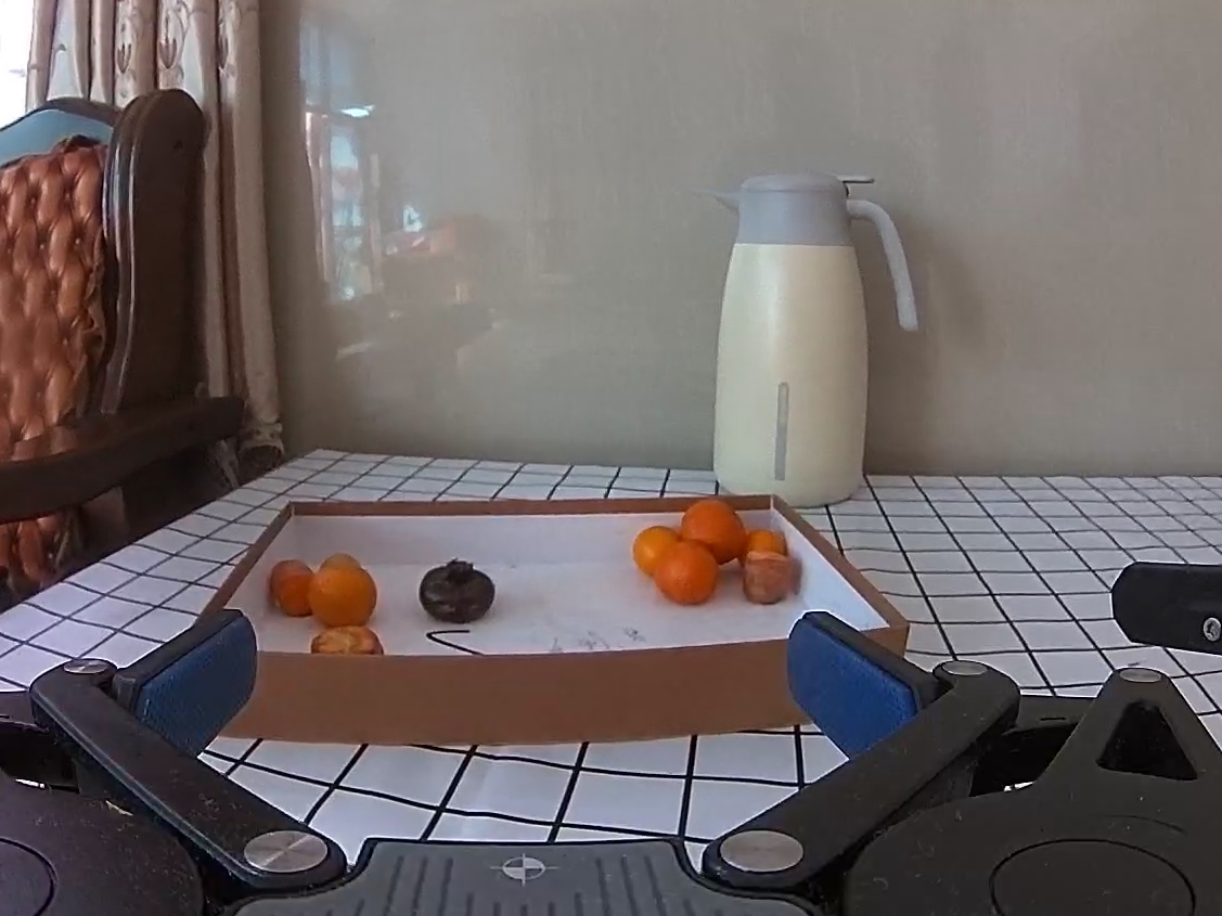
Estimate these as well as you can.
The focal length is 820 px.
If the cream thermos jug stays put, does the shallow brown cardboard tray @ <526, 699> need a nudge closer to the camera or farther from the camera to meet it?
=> Farther
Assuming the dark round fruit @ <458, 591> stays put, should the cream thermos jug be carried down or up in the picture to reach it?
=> Down
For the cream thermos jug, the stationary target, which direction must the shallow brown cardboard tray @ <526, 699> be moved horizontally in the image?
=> Right
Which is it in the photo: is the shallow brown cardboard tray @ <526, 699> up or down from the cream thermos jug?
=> Down
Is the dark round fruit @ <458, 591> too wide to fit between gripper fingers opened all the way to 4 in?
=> No
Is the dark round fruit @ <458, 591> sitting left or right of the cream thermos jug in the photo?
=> Left
